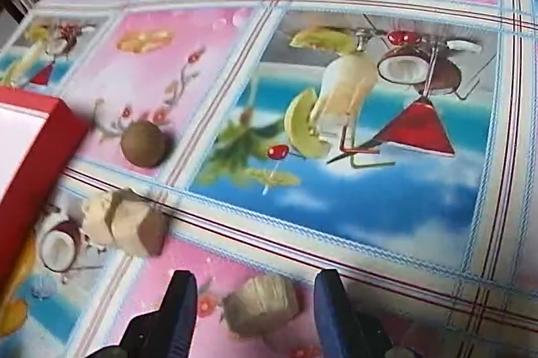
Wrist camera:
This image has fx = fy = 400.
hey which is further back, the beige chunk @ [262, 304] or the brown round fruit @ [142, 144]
the brown round fruit
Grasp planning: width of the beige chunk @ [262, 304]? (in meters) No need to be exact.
0.02 m
